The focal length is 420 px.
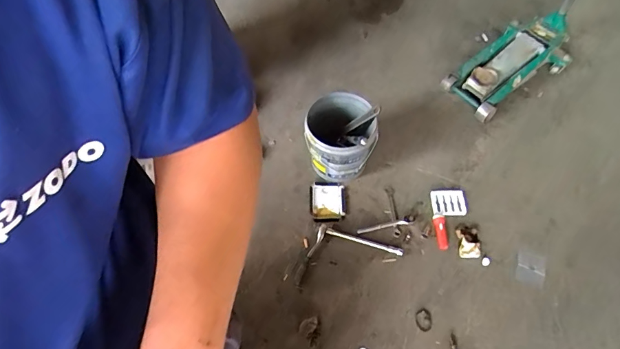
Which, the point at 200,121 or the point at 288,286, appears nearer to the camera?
the point at 200,121

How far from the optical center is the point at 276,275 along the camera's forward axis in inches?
58.28

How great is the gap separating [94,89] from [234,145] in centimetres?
13.9

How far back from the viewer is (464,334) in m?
1.368

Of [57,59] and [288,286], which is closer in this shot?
[57,59]

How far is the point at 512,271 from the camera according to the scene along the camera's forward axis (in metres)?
1.464

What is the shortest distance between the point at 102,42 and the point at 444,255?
1.460 meters

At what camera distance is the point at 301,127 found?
5.675 ft

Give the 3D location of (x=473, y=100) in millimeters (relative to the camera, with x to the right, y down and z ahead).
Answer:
(704, -316, 1779)

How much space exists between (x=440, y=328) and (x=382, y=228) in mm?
394

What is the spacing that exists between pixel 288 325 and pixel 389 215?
0.543 m

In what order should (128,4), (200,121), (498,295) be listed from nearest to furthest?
(128,4), (200,121), (498,295)

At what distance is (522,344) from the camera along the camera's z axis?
4.338 feet

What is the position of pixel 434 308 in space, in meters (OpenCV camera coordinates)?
(0.429, 0.462, 1.419)

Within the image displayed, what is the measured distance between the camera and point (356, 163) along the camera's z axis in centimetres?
150.4

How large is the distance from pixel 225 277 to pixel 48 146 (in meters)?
0.146

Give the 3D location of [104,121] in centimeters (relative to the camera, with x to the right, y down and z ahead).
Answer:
(-11.7, -3.0, 24.0)

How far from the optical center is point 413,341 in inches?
53.29

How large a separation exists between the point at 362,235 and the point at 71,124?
138.2 centimetres

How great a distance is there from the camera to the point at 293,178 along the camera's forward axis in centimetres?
166.8

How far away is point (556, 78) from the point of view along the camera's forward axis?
1.814m

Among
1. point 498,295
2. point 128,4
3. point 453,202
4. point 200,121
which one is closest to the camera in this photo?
point 128,4

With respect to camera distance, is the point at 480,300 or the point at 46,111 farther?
the point at 480,300
